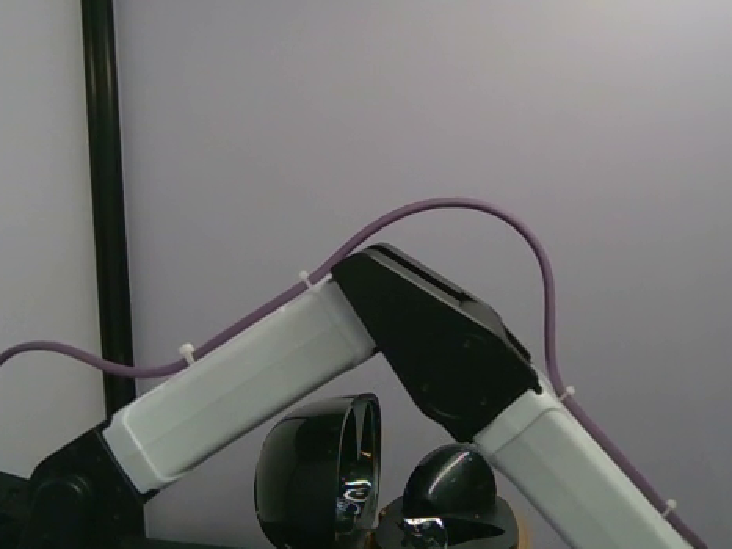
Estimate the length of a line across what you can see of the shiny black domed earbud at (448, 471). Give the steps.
True size ≈ 4.5 cm
Edges: (447, 447), (450, 513)
Apparent size = sqrt((450 - 447)^2 + (513 - 447)^2) = 66 px
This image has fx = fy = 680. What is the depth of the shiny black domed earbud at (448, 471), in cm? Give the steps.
Distance from the camera = focal length * true size / apparent size = 680 * 4.5 / 66 = 46.4 cm
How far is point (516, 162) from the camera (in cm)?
77.8
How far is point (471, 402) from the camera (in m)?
0.385
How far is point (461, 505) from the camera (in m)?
0.488
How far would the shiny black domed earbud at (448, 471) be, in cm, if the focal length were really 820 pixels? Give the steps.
Distance from the camera = focal length * true size / apparent size = 820 * 4.5 / 66 = 55.9 cm
